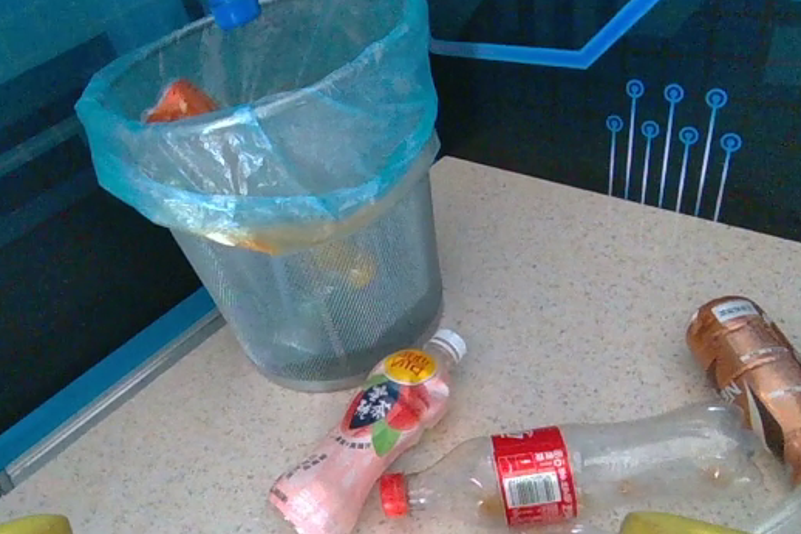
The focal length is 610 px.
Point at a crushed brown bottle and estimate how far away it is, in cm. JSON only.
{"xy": [758, 369], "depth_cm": 40.5}
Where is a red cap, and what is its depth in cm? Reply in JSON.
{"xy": [395, 494], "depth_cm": 42.1}
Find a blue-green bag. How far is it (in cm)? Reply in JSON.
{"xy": [272, 115], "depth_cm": 36.5}
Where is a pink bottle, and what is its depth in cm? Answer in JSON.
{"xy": [371, 431], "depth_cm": 44.7}
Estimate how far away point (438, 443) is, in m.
0.493
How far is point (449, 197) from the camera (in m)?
0.748
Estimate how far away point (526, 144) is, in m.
0.714
